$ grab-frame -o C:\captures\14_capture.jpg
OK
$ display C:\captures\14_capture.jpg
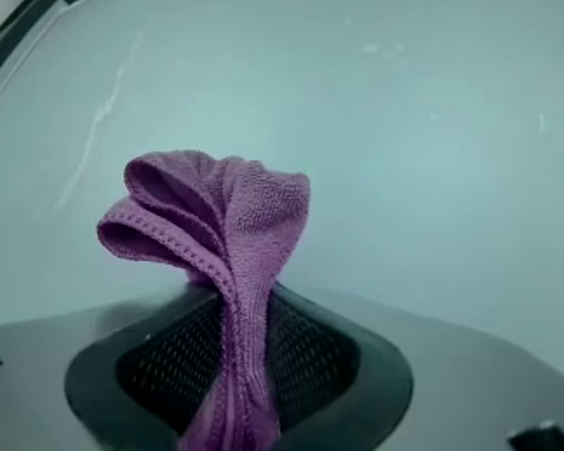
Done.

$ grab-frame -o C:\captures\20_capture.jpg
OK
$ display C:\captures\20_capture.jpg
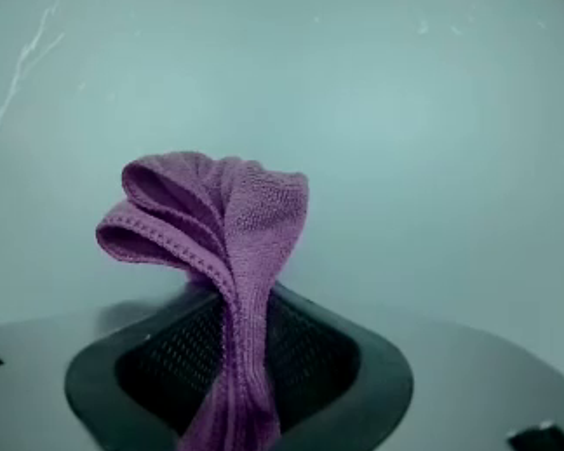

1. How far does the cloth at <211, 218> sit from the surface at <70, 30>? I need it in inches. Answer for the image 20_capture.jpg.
14.3 inches
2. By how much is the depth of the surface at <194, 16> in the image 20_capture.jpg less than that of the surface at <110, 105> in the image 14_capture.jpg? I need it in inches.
3.7 inches
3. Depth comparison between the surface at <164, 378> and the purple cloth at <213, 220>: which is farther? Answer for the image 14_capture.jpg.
the purple cloth at <213, 220>
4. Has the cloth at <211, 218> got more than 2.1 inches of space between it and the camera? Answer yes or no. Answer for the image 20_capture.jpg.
yes
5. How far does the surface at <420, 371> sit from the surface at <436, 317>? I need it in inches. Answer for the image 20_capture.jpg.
1.5 inches
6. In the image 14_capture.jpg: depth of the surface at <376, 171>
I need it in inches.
7.7 inches
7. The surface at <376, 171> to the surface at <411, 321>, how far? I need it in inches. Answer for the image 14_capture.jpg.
4.2 inches
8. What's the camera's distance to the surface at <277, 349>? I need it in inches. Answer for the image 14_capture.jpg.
3.9 inches
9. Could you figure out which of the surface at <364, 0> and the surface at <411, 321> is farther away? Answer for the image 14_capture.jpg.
the surface at <364, 0>
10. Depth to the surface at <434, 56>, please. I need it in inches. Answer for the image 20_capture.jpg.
7.3 inches
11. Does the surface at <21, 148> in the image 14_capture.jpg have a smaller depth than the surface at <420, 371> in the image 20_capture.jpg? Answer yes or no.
no
